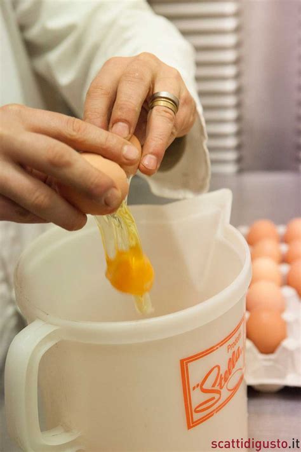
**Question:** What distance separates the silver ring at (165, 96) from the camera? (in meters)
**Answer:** 0.545 m

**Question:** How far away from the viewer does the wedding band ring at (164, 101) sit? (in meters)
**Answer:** 0.543 m

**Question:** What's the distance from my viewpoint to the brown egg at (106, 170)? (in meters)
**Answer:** 0.447 m

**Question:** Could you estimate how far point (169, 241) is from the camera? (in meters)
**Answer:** 0.575 m

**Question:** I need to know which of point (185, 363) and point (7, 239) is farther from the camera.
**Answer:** point (7, 239)

